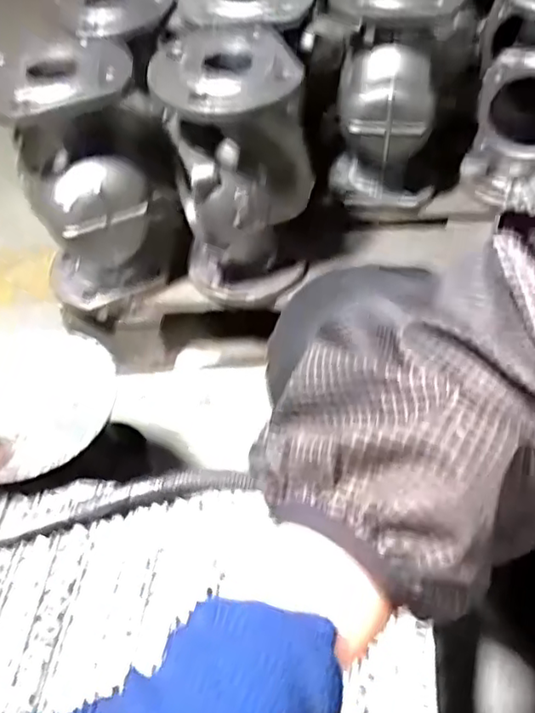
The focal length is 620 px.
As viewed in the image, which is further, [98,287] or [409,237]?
[409,237]

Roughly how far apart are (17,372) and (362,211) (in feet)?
1.724

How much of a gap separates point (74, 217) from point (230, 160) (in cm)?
17.9

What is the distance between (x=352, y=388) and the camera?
212mm

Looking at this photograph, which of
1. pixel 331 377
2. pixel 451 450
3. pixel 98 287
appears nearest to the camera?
pixel 451 450

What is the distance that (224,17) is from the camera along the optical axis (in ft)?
2.340

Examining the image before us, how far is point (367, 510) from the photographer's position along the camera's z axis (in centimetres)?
18.8

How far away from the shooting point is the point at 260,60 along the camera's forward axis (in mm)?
668

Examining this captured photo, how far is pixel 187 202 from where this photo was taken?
78.6 cm

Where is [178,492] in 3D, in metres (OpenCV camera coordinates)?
(-0.078, 0.119, 0.551)

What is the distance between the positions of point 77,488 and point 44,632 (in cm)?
12.2

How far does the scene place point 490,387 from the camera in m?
0.210

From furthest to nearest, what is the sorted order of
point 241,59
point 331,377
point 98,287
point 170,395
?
point 170,395, point 98,287, point 241,59, point 331,377

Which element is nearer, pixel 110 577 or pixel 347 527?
pixel 347 527

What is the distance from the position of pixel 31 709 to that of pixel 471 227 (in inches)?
31.40

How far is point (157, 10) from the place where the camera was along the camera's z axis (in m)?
0.738

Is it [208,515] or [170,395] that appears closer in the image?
[208,515]

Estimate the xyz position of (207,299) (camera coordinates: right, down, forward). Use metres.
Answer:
(-0.079, -0.075, 0.821)

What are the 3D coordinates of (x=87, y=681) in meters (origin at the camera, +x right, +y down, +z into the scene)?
(-0.136, 0.246, 0.474)

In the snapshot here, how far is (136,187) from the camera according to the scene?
2.267 ft

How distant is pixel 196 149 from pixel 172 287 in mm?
216

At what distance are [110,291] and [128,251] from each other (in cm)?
9.5

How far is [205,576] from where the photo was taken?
52.6cm
